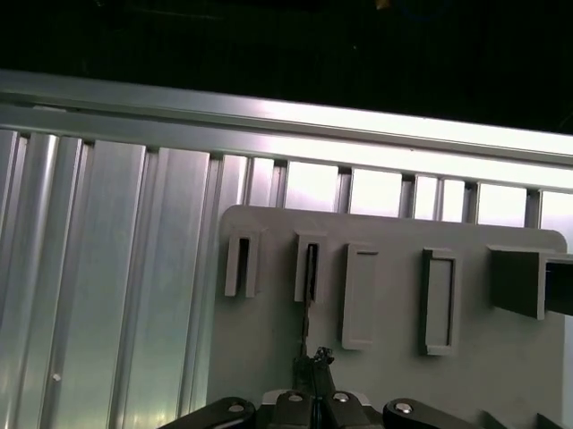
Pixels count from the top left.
Can you tell me which is farther away, pixel <509, 66> or pixel <82, 150>? Tell me briefly.
Farther: pixel <509, 66>
how far is pixel <82, 150> from pixel <489, 186> in real life
Measure in cm. Round it. Answer in a sentence.
They're about 25cm apart.
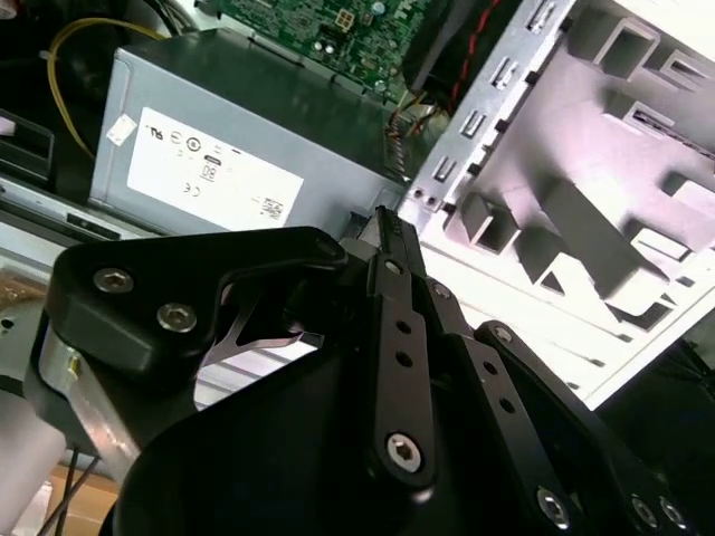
Can you tell me which is farther away, pixel <192, 256> or pixel <631, 417>? Tell me briefly.
Farther: pixel <631, 417>
how far is pixel <144, 287> from pixel <631, 417> in real life
Measure in cm. Round it. Answer in a sentence.
They're about 202cm apart.
